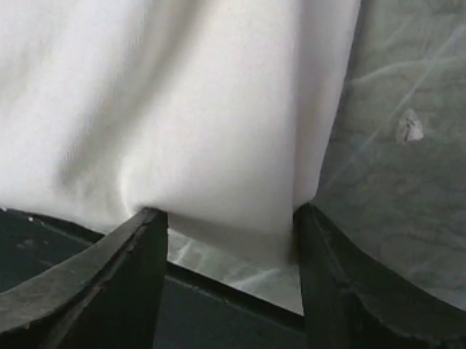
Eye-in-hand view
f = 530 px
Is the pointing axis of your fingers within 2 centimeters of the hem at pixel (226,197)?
yes

